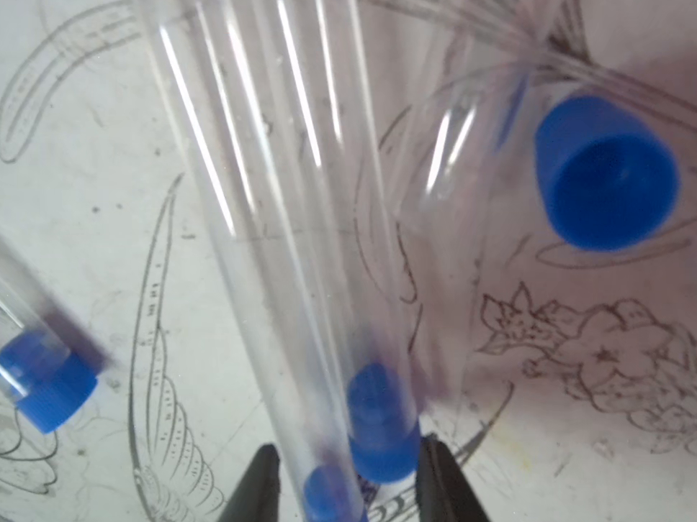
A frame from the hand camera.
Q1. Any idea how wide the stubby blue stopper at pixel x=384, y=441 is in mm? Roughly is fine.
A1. Looks like 14 mm.

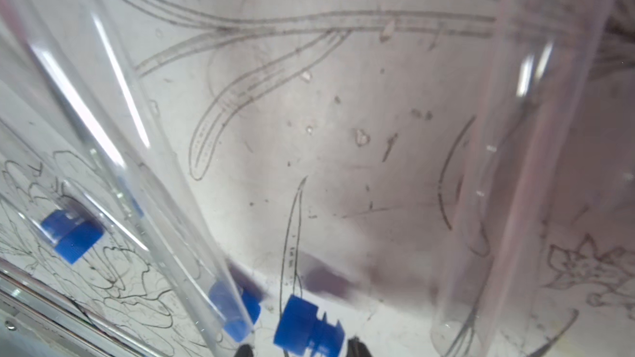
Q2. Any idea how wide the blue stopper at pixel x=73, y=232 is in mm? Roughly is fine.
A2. Looks like 21 mm.

